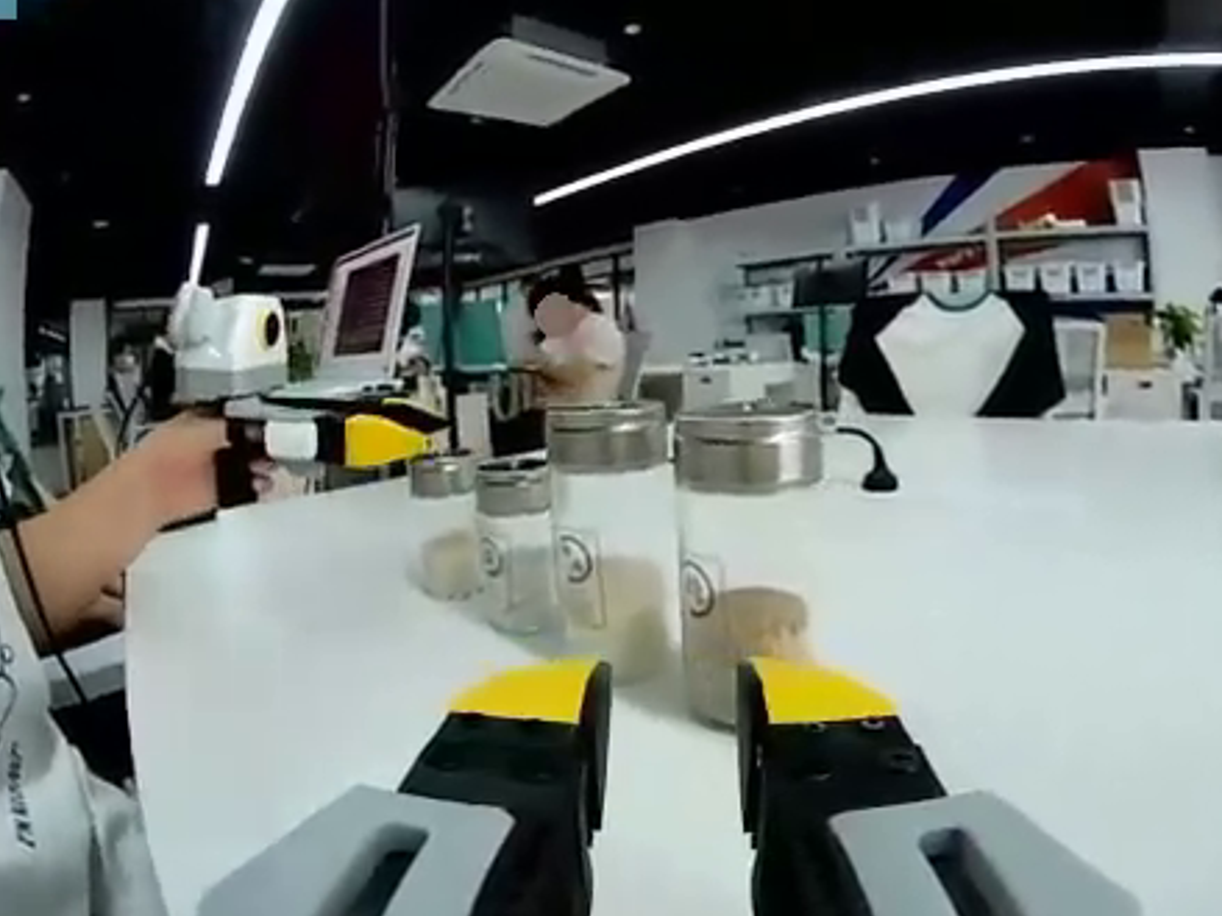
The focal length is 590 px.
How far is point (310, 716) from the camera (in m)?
0.19
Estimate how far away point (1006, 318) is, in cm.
105.9
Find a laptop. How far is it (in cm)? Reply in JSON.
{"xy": [366, 288], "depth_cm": 90.9}
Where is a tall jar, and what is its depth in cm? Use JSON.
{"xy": [744, 455], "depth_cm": 19.4}
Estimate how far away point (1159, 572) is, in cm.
26.8
